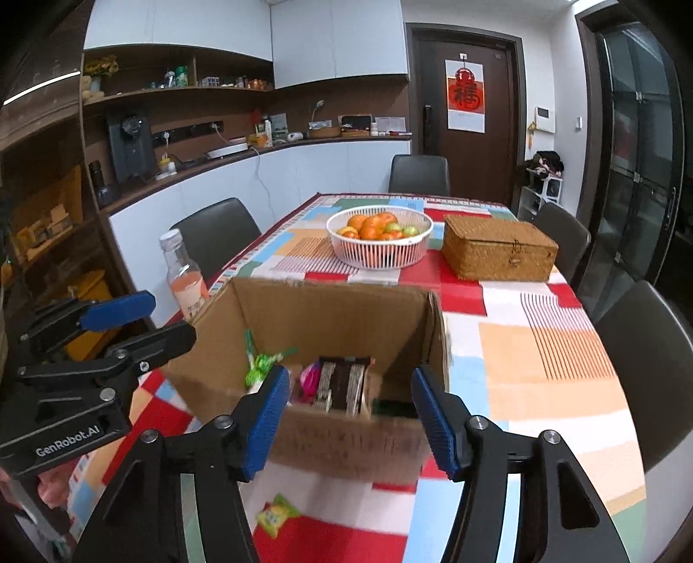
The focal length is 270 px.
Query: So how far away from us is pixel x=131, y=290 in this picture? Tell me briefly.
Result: Measured from the camera, pixel x=131, y=290 is 81.4 centimeters away.
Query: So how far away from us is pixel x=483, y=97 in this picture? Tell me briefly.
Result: Measured from the camera, pixel x=483, y=97 is 158.9 centimeters away.
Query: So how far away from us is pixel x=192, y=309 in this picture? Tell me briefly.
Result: Measured from the camera, pixel x=192, y=309 is 40.1 centimeters away.
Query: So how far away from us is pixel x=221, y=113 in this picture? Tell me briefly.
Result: Measured from the camera, pixel x=221, y=113 is 146.3 centimeters away.
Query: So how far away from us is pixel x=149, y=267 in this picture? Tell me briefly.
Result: Measured from the camera, pixel x=149, y=267 is 84.4 centimeters away.
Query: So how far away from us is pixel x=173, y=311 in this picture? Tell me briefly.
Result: Measured from the camera, pixel x=173, y=311 is 99.7 centimeters away.
